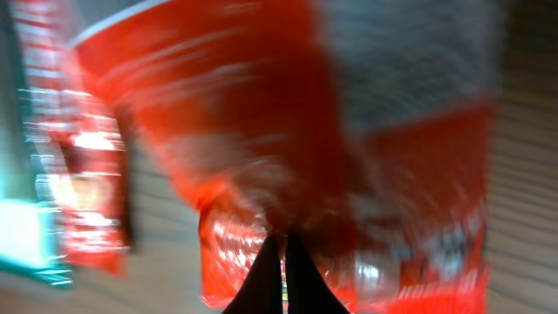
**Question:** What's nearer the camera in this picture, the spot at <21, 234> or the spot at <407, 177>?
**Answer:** spot at <407, 177>

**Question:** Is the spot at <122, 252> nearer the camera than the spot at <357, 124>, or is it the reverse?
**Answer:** spot at <357, 124>

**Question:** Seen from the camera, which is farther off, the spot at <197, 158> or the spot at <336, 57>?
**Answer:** spot at <197, 158>

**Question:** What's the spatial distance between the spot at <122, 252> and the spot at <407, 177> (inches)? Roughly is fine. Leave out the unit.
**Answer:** 5

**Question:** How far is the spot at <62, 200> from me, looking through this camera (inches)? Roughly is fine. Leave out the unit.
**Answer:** 4

